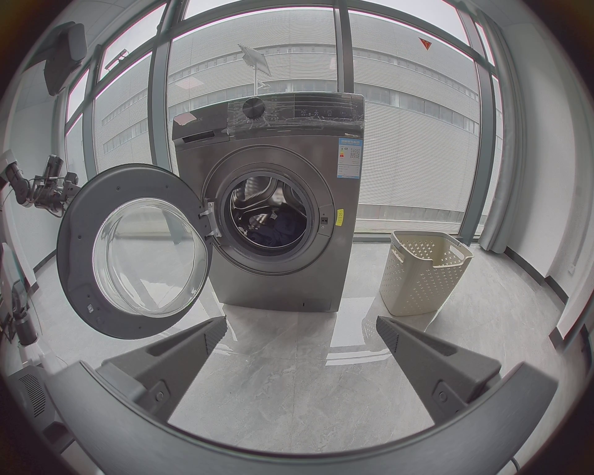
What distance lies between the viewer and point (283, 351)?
1.781 ft

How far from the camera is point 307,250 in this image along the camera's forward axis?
1.817 feet

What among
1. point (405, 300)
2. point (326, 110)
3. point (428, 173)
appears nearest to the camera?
point (326, 110)

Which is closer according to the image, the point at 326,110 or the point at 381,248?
the point at 326,110

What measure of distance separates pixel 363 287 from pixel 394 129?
1158 mm

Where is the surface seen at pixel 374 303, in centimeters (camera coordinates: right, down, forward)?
(39.5, 34.6, 73.8)

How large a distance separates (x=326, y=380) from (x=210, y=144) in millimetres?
857

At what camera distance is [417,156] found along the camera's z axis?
40.39 inches

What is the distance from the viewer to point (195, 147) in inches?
15.95

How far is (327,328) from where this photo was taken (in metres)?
0.632

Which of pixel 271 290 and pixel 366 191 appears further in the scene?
pixel 366 191

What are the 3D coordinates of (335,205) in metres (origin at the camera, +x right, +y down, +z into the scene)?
(0.111, -0.093, 0.468)

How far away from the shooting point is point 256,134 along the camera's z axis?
0.385m

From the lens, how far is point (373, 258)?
3.623 ft

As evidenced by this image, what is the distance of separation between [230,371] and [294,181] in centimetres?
69.9

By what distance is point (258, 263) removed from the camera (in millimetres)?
591

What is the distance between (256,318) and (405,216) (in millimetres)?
1451

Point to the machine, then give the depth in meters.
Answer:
[279, 142], 0.394 meters

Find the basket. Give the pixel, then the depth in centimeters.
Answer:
(424,270), 50.8 centimeters
